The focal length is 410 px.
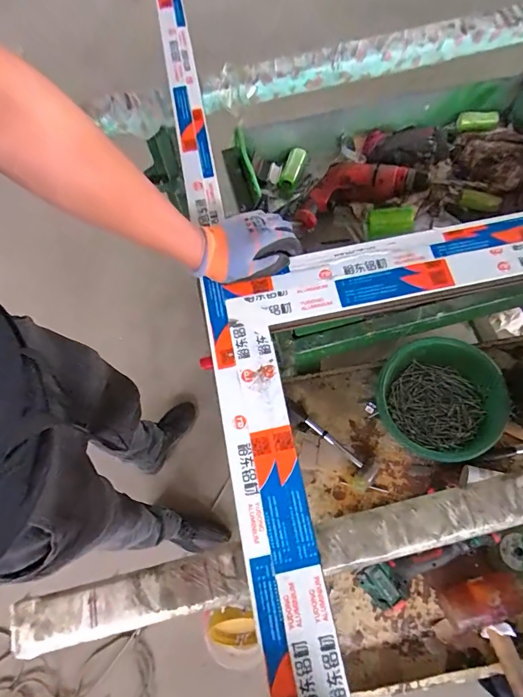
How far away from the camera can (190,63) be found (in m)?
0.801

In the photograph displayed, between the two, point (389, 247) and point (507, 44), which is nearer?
point (389, 247)

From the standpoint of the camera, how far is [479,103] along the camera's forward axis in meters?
1.009

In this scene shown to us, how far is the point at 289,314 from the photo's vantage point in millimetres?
544

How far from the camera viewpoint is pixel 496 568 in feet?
2.050

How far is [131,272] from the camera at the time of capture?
1.511 m

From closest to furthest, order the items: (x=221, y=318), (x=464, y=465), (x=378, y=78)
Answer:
(x=221, y=318) < (x=464, y=465) < (x=378, y=78)

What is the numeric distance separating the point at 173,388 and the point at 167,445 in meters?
0.363

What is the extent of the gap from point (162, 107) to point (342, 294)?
1.899 feet

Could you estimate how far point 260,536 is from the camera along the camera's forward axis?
1.397 ft

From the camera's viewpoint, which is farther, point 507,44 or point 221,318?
point 507,44

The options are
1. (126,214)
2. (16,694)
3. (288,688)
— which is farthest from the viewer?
(16,694)

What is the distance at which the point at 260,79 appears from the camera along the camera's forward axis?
894 mm

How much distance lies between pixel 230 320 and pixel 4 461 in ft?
0.959

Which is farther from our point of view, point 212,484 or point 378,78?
point 212,484

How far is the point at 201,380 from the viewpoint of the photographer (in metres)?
1.596

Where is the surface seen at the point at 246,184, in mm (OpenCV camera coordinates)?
(-29, -348, 940)

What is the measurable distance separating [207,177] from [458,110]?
2.284 ft

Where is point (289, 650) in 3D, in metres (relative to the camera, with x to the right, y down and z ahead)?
(0.027, 0.297, 0.370)

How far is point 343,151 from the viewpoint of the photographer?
39.27 inches

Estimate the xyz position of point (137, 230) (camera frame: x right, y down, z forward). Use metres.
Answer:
(-0.132, -0.124, 0.475)

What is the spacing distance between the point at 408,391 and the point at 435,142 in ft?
2.050

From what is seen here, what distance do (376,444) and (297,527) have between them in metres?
0.372
